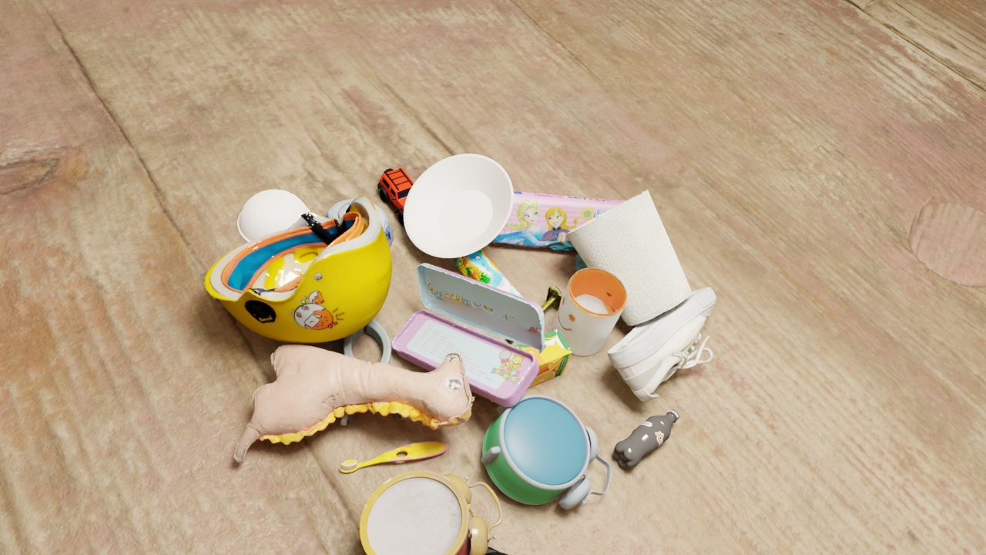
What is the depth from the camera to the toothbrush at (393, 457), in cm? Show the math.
Opposite edges: (340, 466), (447, 445)
Actual size parallel to the image plane ≈ 13.4 cm
Size in the image = sqrt((447 - 340)^2 + (466 - 445)^2) = 109 px
Focal length ≈ 710 px
Distance from the camera = focal length * actual size / size in the image = 710 * 13.4 / 109 = 87.3 cm
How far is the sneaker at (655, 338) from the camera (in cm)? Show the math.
Opposite edges: (613, 367), (716, 298)
Actual size parallel to the image plane ≈ 17.7 cm
Size in the image = sqrt((716 - 613)^2 + (367 - 298)^2) = 124 px
Distance from the camera = focal length * actual size / size in the image = 710 * 17.7 / 124 = 101.3 cm
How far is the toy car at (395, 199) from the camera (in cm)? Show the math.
Opposite edges: (386, 169), (402, 224)
Actual size parallel to the image plane ≈ 9.1 cm
Size in the image = sqrt((402 - 386)^2 + (224 - 169)^2) = 57 px
Distance from the camera = focal length * actual size / size in the image = 710 * 9.1 / 57 = 113.4 cm
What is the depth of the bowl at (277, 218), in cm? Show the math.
Opposite edges: (237, 228), (305, 204)
Actual size parallel to the image plane ≈ 10.9 cm
Size in the image = sqrt((305 - 237)^2 + (228 - 204)^2) = 72 px
Distance from the camera = focal length * actual size / size in the image = 710 * 10.9 / 72 = 107.5 cm
